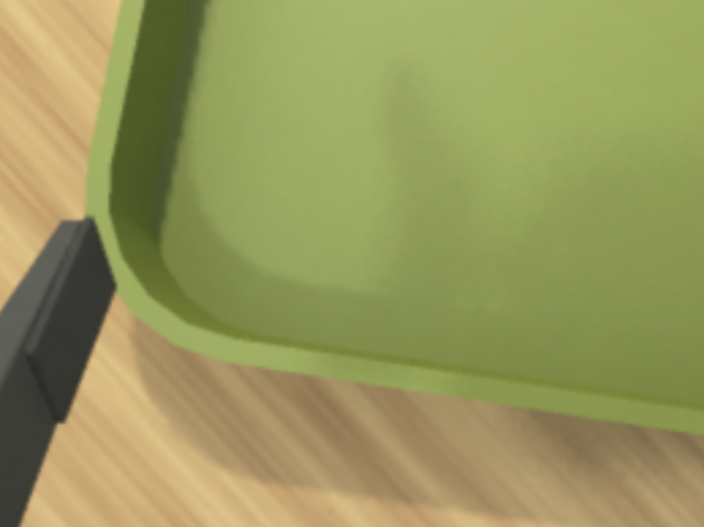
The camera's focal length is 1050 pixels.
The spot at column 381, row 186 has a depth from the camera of 26 centimetres.
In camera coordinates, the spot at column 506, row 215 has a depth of 25 centimetres.
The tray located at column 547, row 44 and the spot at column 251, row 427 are 12 centimetres apart.
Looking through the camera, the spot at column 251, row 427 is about 26 centimetres away.
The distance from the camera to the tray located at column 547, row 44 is 26 centimetres.
